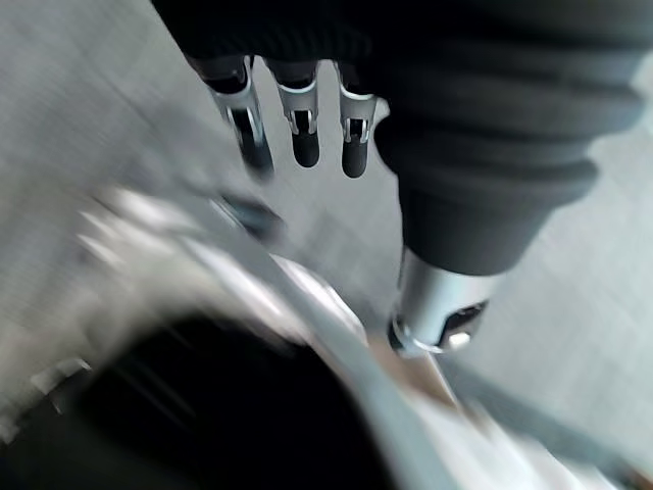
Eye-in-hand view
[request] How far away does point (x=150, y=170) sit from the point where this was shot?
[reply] The camera is 54.8 centimeters from point (x=150, y=170).
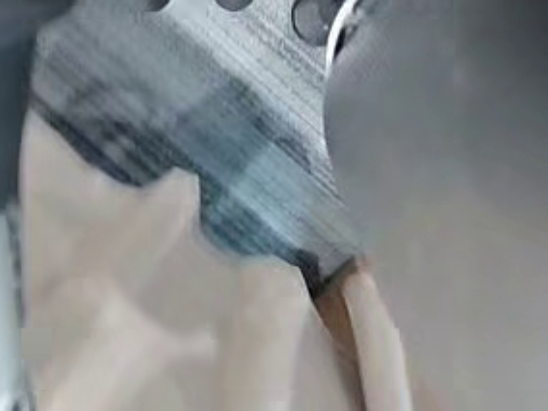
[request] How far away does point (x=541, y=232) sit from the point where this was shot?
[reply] The camera is 8.4 centimeters from point (x=541, y=232).
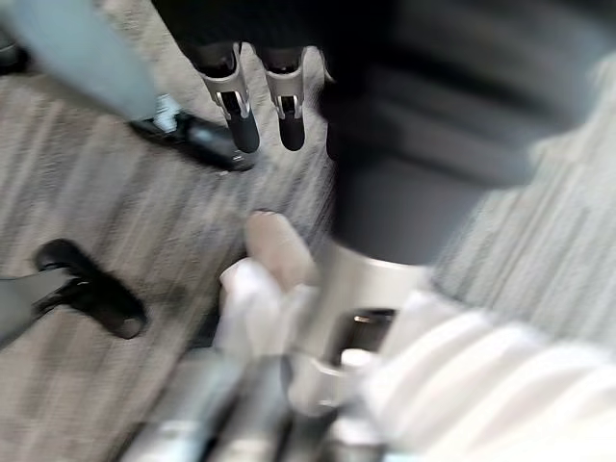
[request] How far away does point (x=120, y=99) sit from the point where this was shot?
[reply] The camera is 30.2 centimeters from point (x=120, y=99).
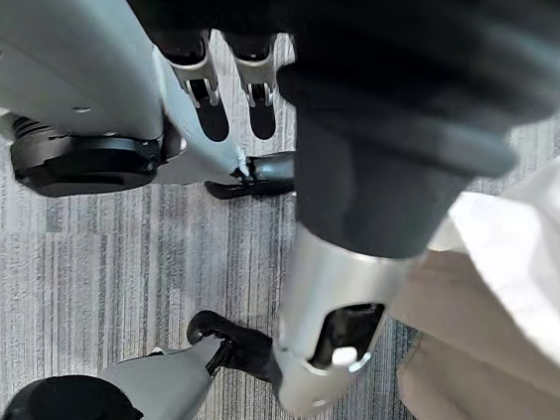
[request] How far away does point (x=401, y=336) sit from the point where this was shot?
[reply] The camera is 56.5 centimeters from point (x=401, y=336).
